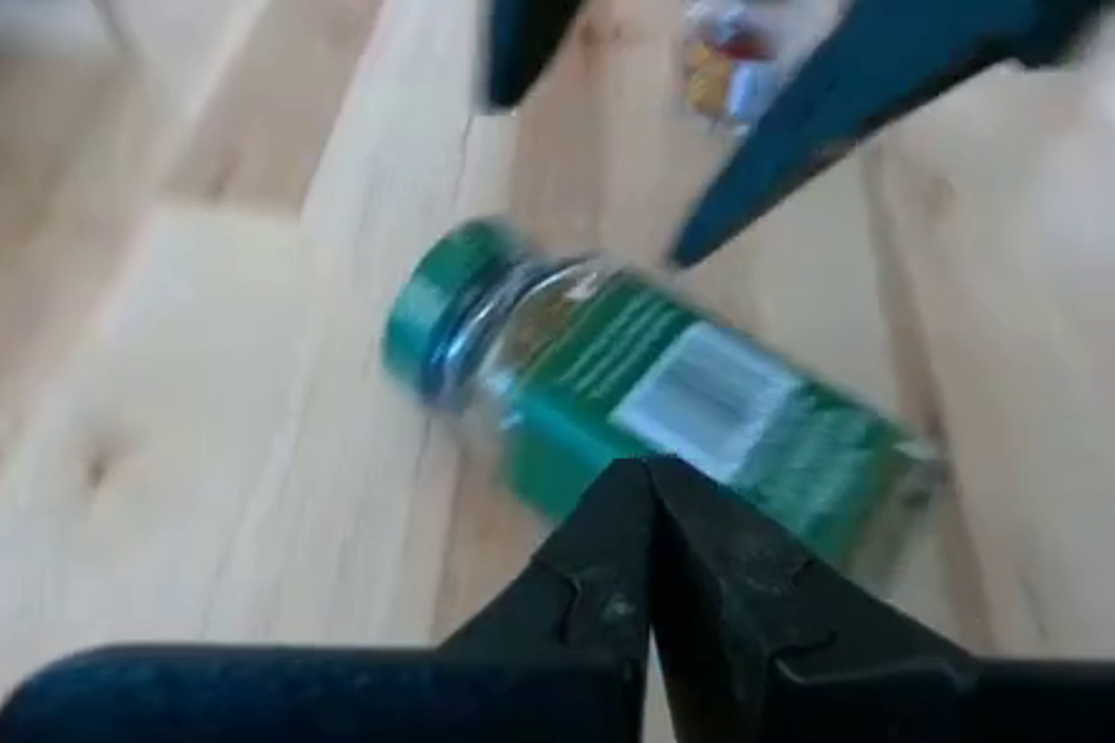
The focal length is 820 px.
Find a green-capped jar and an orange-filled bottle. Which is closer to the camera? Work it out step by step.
Green-capped jar: pixel (542, 346), depth ≈ 15.5 cm
Orange-filled bottle: pixel (753, 6), depth ≈ 23.6 cm
Depths: 15.5 < 23.6
Answer: green-capped jar
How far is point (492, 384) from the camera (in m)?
0.16
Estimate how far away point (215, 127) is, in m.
0.26
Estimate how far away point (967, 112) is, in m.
0.28
